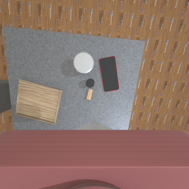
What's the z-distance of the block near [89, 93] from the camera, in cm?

Approximately 43.7 centimetres.

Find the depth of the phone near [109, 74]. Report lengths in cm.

The camera is 42.7 centimetres from the phone near [109, 74].

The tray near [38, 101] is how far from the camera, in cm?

I'd say 46.4 centimetres.

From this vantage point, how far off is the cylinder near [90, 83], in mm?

About 387 millimetres from the camera.

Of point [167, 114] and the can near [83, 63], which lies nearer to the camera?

The can near [83, 63], I think.

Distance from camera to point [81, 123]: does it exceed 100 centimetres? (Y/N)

N

